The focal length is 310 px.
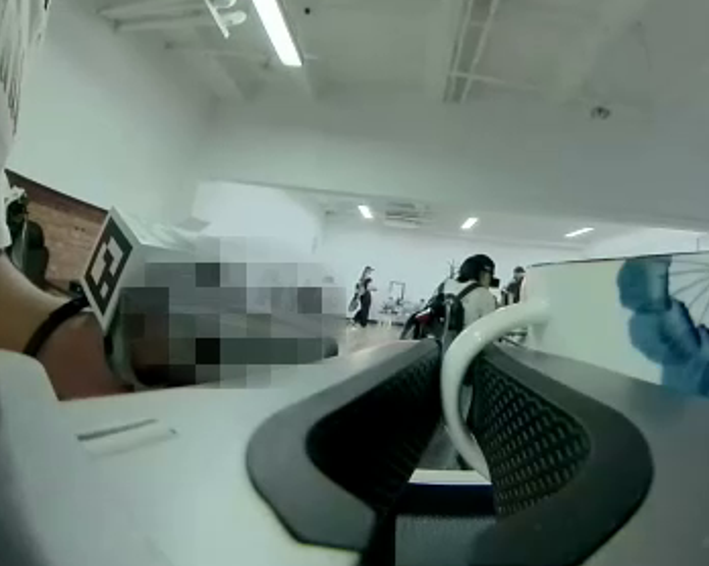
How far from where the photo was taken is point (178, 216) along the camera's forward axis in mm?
3486

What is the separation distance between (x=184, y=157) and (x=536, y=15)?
3896 millimetres

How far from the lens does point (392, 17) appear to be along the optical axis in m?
2.007

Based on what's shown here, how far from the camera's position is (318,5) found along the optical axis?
6.588ft

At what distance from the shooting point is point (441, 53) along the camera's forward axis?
2197 millimetres

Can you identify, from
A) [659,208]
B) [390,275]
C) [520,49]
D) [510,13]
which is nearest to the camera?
[510,13]

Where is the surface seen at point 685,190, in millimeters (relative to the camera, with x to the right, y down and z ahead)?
(4288, -947, 2381)

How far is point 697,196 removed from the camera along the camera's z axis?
2.342m

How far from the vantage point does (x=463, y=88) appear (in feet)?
8.761

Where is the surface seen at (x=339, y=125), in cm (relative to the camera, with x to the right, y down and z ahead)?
(-25.3, -173.5, 323.6)

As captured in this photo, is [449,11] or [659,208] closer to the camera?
[449,11]

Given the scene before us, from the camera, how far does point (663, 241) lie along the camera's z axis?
3.713 meters

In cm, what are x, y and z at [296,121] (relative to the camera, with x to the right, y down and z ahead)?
(-76.1, -179.3, 332.4)

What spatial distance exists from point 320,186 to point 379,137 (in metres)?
0.849

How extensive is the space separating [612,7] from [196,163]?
14.999 ft

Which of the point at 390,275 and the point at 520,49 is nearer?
the point at 520,49

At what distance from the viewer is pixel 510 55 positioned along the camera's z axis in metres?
2.136

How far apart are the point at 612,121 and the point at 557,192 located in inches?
51.82

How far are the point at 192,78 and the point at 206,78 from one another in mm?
208

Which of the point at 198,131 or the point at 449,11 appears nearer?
the point at 449,11

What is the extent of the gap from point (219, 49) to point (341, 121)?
1.524m

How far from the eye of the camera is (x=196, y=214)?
376.3 centimetres

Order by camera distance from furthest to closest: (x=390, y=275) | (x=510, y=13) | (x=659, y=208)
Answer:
(x=390, y=275) → (x=659, y=208) → (x=510, y=13)
